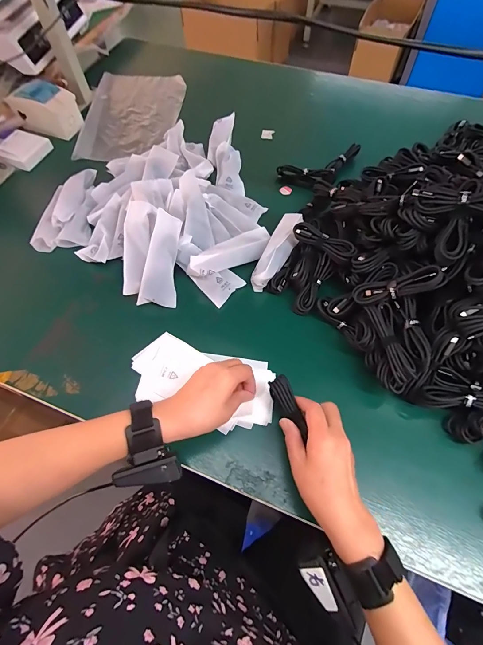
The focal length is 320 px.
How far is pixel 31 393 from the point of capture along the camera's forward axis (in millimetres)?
444

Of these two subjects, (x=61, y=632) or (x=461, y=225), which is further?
(x=461, y=225)

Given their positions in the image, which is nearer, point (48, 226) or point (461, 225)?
point (461, 225)

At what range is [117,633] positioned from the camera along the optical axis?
203mm

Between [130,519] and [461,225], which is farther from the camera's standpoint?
[130,519]

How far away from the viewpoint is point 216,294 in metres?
0.508

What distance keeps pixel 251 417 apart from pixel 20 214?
66.7 centimetres

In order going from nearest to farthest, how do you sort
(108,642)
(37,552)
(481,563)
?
(108,642) → (481,563) → (37,552)

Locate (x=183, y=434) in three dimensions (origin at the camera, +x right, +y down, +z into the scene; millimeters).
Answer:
(-63, 123, 346)

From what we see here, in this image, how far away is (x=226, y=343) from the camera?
0.522 m

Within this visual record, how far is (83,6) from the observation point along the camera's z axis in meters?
0.797

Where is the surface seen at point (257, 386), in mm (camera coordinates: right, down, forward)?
(22, 87, 435)

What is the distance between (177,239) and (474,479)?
54.1cm

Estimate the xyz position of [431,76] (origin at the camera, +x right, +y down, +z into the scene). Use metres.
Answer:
(1.027, -1.329, 1.710)

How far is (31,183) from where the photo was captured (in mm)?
689

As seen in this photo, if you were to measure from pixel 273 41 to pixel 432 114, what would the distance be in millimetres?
1885

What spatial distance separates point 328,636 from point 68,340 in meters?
0.551

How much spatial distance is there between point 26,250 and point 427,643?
91.0 cm

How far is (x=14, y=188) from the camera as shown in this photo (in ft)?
2.197

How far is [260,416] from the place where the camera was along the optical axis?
42.5 centimetres

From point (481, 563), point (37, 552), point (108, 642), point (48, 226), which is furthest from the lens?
point (48, 226)

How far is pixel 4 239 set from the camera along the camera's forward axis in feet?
2.210

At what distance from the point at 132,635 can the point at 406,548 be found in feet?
0.989
